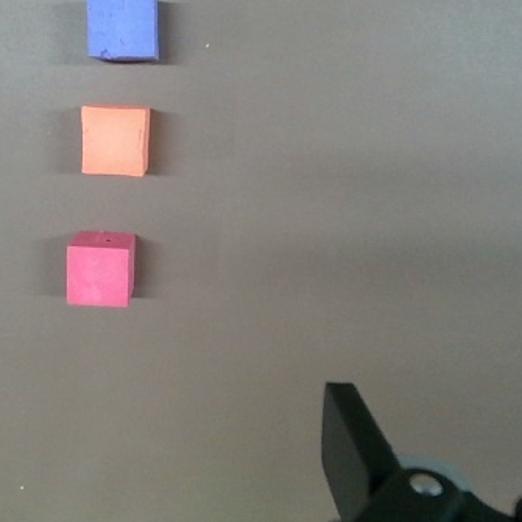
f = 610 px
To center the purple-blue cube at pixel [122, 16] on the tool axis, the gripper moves 4.6cm to the left and 18.3cm up.
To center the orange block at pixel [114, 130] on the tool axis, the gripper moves 5.5cm to the left and 8.0cm up.
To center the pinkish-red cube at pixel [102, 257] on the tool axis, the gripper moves 6.9cm to the left and 4.2cm down.
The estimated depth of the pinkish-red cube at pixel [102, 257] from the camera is 58.2cm.
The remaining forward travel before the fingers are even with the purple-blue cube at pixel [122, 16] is 39.9cm.
